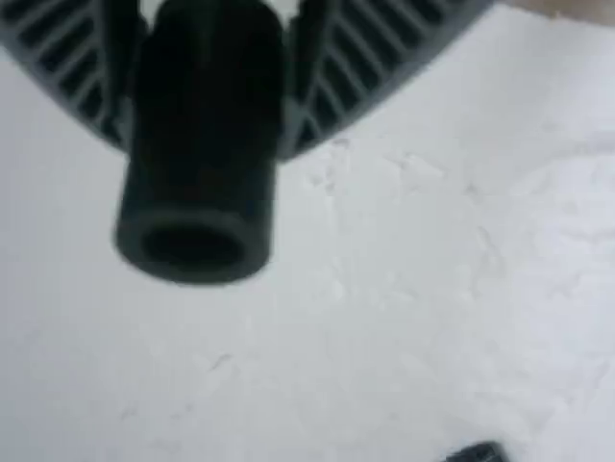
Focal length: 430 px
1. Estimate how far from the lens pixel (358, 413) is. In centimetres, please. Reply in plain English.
24.8 cm, roughly.
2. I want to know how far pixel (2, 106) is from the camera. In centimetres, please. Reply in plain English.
Its depth is about 24.6 cm.
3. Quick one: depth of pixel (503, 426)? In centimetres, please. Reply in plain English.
Roughly 24.7 cm from the viewpoint.
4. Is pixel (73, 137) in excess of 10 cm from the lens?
Yes
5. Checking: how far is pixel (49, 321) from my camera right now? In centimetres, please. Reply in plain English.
24.9 cm, roughly.
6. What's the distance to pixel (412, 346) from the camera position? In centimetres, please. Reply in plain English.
Close to 24.9 cm.
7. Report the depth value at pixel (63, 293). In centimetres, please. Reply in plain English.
Its depth is about 24.9 cm.
